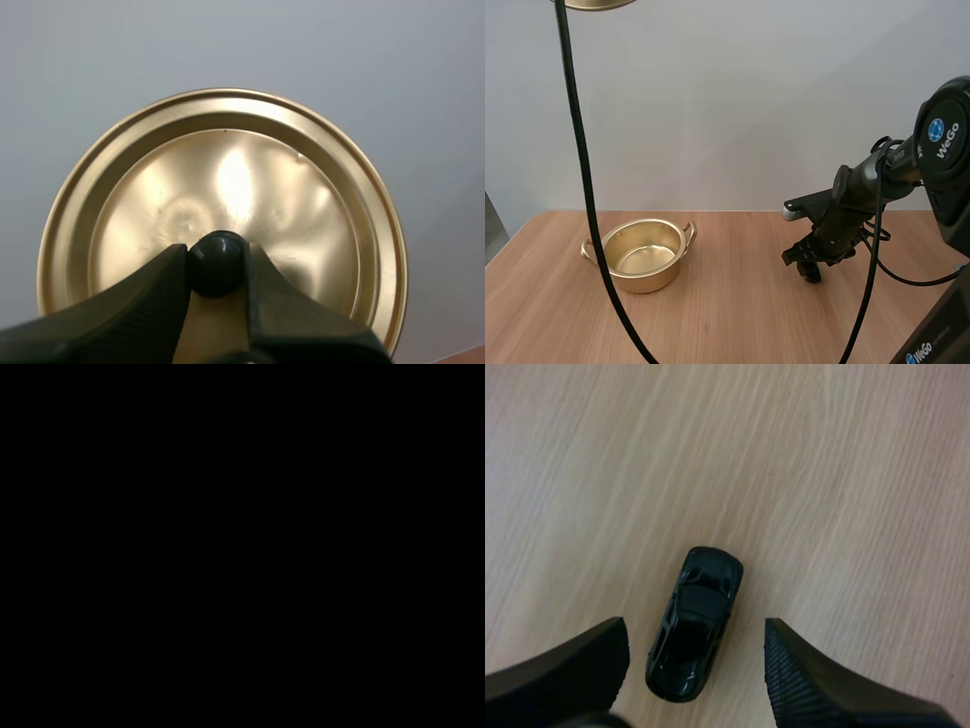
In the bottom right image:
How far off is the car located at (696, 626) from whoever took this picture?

The car located at (696, 626) sits about 124 mm away.

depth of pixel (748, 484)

The camera is 149 mm from pixel (748, 484).

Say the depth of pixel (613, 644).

I'd say 109 mm.

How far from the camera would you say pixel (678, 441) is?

Roughly 147 mm.

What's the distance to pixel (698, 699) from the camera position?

I'd estimate 144 mm.

